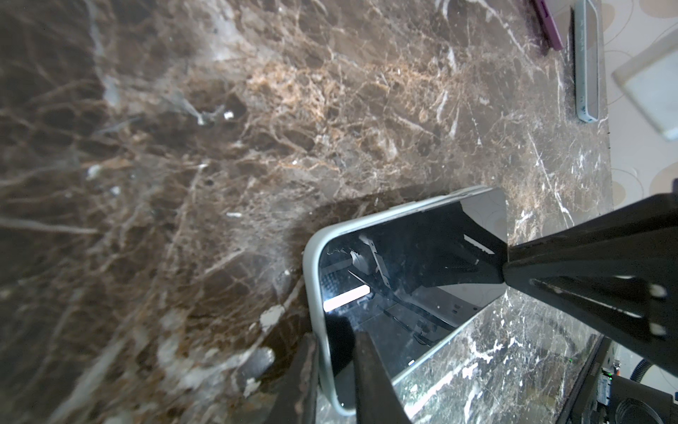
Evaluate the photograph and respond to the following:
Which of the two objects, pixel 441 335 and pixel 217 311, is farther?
pixel 441 335

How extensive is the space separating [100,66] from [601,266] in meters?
0.210

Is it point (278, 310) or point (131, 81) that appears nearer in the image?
point (131, 81)

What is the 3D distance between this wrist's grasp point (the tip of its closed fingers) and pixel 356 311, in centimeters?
1.6

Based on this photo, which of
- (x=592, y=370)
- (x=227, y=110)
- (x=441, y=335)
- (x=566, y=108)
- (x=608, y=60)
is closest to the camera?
(x=227, y=110)

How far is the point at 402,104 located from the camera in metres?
0.132

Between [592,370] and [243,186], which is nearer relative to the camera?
[243,186]

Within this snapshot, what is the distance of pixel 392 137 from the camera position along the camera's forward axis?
12.8cm

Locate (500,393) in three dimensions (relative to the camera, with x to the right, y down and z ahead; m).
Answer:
(0.133, 0.136, 0.191)

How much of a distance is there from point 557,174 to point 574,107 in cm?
12.0

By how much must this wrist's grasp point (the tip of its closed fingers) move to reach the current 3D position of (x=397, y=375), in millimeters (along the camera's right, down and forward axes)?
(30, 20, 17)

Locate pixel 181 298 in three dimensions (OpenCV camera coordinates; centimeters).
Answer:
(-4.8, 2.5, 7.4)

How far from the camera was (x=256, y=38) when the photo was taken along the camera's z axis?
3.50 inches

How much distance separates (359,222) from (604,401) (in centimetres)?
45.2

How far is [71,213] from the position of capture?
0.062 m

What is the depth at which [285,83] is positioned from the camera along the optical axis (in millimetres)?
95

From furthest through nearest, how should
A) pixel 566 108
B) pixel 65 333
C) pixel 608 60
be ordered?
1. pixel 608 60
2. pixel 566 108
3. pixel 65 333

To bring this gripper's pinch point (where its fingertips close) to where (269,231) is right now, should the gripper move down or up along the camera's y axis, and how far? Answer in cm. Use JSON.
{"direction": "up", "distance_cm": 4.4}

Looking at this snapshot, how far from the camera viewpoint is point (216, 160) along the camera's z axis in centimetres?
8.1

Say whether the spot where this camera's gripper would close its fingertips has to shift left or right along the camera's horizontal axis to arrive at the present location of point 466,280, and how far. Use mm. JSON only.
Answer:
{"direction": "right", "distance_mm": 77}

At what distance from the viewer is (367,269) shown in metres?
0.101

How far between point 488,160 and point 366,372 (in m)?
0.179

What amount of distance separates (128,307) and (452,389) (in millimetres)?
180

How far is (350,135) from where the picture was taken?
11.2cm

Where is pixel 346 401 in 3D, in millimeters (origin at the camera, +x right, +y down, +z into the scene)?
(4, 71, 96)

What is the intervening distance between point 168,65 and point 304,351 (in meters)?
0.097

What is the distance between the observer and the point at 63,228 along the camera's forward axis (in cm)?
6.1
